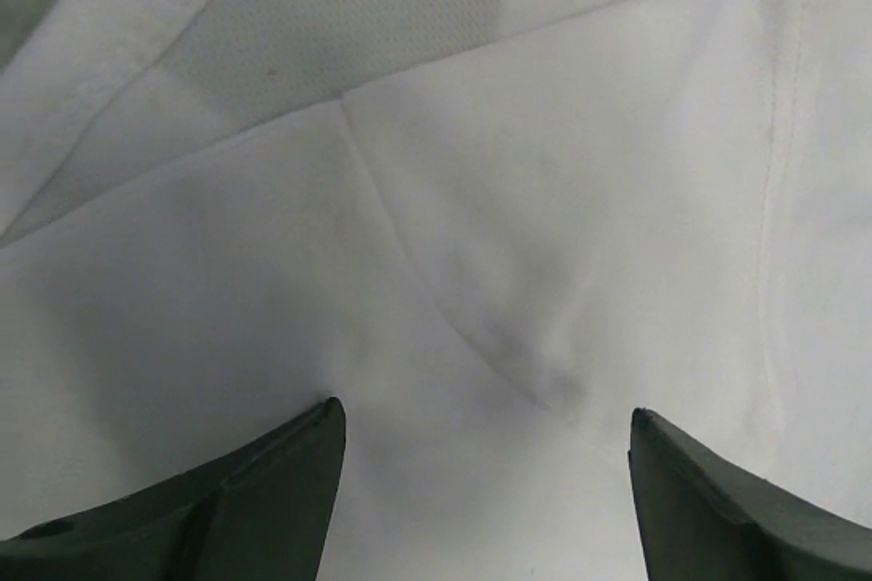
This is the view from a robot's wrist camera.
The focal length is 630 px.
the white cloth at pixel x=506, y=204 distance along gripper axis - 45 millimetres
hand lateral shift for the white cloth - Right: 4 millimetres
